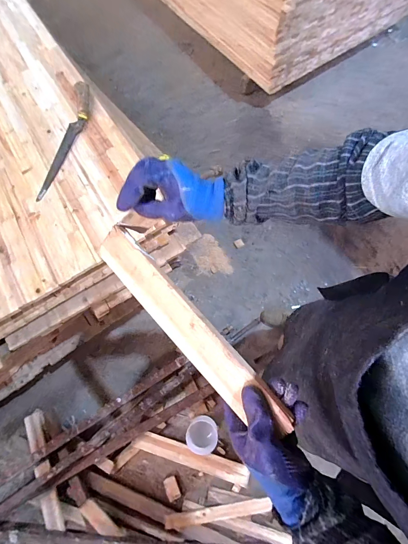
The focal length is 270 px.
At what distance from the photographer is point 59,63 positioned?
109.7cm

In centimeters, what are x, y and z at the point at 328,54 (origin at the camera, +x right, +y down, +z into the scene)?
(69.7, -121.8, 153.2)

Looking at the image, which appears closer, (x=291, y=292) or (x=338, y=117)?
(x=291, y=292)

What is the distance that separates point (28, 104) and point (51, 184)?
41.6 centimetres

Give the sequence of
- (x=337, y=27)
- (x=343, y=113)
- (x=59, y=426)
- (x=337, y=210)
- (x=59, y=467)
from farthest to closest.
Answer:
1. (x=343, y=113)
2. (x=337, y=27)
3. (x=59, y=426)
4. (x=59, y=467)
5. (x=337, y=210)

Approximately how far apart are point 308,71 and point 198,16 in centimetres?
81.5

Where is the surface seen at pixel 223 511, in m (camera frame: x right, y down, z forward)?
(0.071, 0.881, 1.006)

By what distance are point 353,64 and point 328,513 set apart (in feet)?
7.05

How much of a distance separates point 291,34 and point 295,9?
0.356 ft

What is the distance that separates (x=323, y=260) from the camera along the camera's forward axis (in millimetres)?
1317

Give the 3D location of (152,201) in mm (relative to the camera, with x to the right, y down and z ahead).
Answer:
(-70, -97, 373)

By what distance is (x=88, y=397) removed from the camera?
114.9cm

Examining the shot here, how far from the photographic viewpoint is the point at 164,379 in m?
1.14

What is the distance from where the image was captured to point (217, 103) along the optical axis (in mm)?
1731

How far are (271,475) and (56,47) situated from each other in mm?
1594

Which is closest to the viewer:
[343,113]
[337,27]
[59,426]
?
[59,426]

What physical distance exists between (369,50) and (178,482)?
8.020 feet

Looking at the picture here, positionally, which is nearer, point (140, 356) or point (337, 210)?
point (337, 210)

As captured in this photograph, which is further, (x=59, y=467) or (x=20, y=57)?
(x=20, y=57)

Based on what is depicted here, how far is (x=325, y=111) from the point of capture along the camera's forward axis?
5.259ft

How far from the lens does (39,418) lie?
3.605 ft

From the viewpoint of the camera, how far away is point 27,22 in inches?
48.73

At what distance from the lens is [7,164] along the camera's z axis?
90.9 cm
